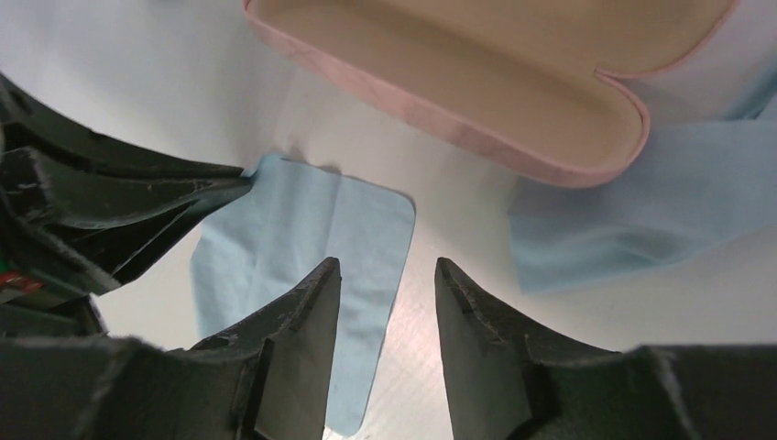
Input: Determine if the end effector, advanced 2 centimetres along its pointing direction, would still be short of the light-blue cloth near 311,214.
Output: Yes
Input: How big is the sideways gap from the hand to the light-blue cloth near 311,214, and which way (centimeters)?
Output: left 4.0
